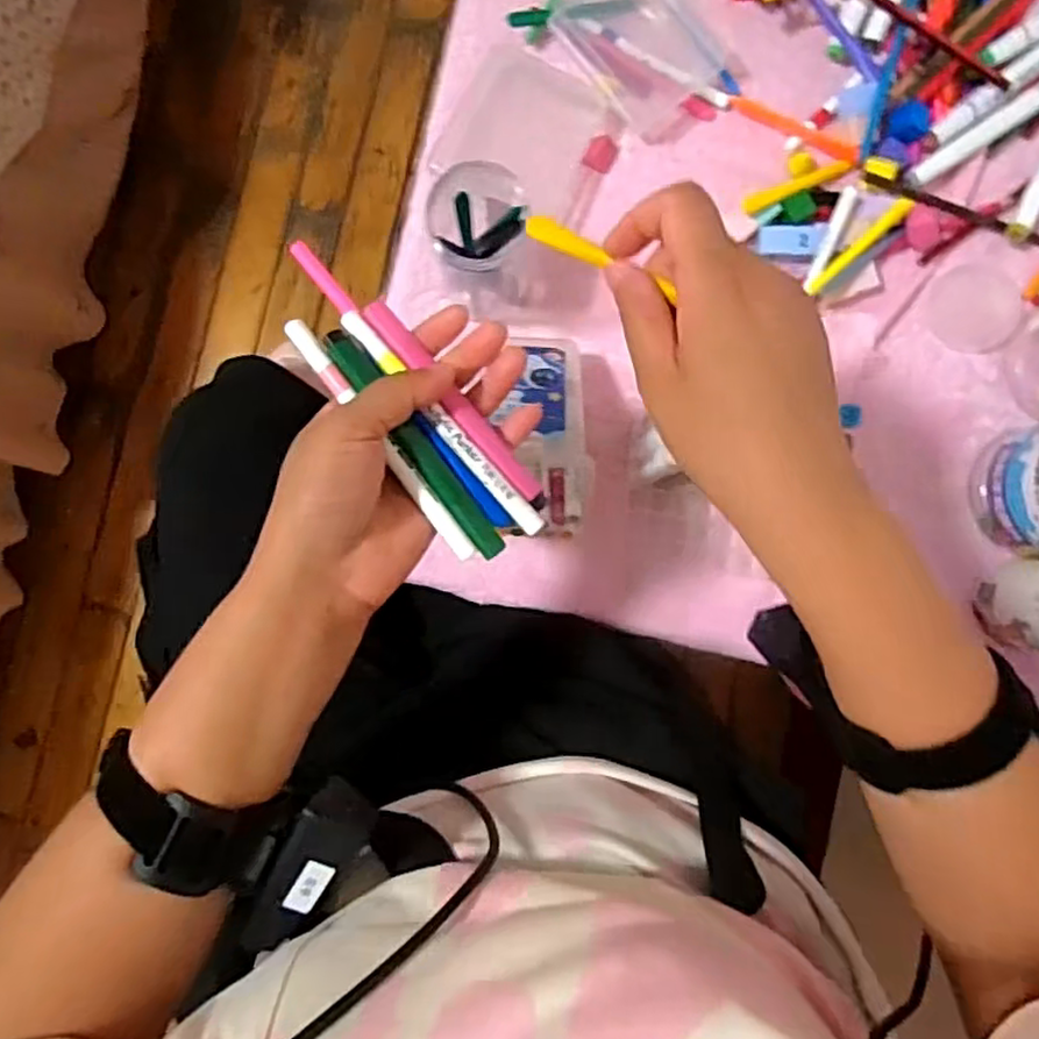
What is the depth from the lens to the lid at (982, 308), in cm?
57.9
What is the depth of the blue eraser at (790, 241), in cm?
57.1
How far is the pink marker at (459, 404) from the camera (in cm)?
37.3
